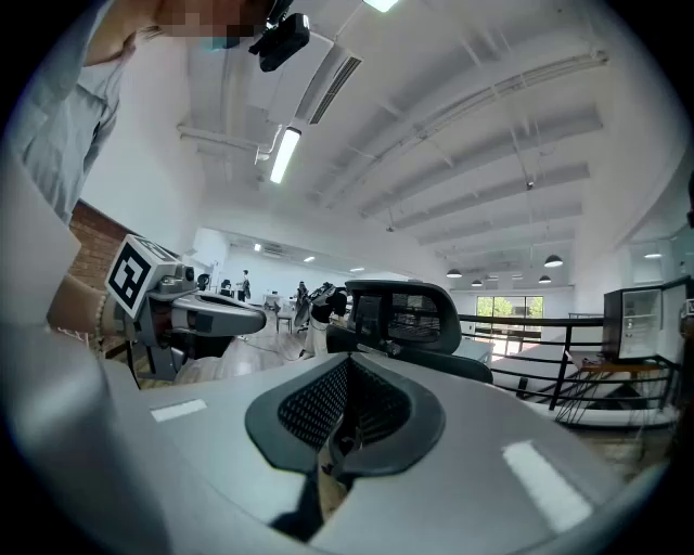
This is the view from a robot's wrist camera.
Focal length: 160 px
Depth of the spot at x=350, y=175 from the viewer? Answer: ~9.7 feet
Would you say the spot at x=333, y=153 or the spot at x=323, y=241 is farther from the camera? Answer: the spot at x=323, y=241
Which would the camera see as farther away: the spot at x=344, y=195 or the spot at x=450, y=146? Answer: the spot at x=344, y=195
